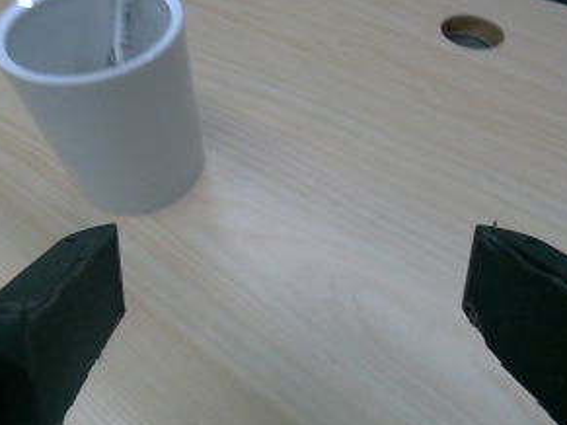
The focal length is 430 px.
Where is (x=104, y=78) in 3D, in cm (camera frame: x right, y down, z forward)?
(-7.3, -5.4, 16.7)

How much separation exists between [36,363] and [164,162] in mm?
170

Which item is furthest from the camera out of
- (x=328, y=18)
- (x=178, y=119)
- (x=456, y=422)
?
(x=328, y=18)

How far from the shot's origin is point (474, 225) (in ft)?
0.809

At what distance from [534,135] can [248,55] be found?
210 millimetres

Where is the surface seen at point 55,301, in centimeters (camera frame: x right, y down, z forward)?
(-3.6, 1.4, 6.4)

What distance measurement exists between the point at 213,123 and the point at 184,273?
0.372 ft

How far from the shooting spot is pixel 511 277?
8.2 cm

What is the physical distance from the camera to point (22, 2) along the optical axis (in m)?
0.195

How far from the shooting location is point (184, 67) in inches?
7.95

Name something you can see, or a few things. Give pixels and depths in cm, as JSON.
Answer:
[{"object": "cup", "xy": [102, 110], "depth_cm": 17.8}]

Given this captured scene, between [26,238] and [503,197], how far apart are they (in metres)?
0.278

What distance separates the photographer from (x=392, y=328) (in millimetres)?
210

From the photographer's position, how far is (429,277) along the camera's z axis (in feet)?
0.743

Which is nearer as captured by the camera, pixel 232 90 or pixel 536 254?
pixel 536 254

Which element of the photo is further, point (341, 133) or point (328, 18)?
point (328, 18)

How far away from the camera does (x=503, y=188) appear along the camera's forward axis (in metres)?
0.263

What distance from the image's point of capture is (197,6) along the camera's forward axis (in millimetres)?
367
